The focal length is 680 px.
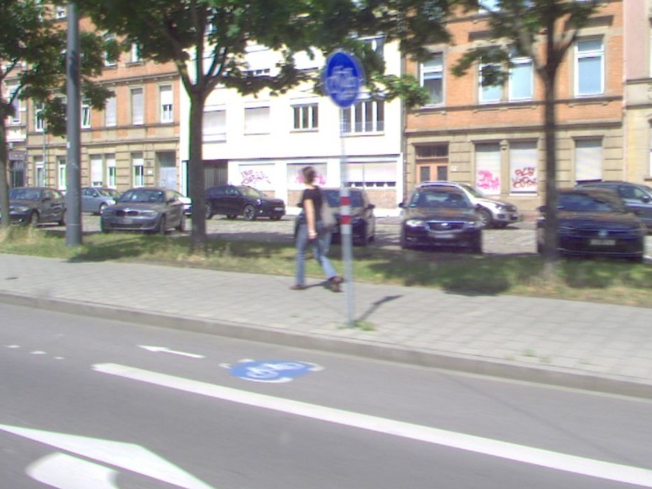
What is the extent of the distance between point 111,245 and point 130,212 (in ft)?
15.7

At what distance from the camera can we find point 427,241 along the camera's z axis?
46.1 feet

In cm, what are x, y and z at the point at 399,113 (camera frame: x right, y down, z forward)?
(329, -556, 2972)

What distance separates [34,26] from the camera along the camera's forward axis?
57.0 feet

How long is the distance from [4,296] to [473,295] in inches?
278

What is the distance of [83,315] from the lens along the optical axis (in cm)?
942

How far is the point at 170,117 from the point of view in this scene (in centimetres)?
3851

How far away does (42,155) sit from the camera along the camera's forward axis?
45.6 metres

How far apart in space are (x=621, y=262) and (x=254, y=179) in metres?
24.4

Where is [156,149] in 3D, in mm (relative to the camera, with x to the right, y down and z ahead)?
(-9377, -5155, 38974)

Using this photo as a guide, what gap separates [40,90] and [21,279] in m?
9.71

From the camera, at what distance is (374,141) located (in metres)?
30.6

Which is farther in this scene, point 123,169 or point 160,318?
point 123,169

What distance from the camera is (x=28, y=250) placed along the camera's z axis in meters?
15.9

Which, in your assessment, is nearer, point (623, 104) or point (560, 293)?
point (560, 293)

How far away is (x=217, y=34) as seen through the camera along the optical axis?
13021 millimetres

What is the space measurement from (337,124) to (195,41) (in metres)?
18.0

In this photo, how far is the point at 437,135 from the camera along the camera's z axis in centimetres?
2872

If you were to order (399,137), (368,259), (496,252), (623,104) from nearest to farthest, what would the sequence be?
(368,259), (496,252), (623,104), (399,137)

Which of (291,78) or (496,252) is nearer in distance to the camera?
(291,78)

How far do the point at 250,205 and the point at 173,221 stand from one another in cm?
805

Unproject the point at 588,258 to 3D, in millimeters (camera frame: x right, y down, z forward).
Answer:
(4733, 243, 11992)

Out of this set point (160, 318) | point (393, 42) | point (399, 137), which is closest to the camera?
point (160, 318)
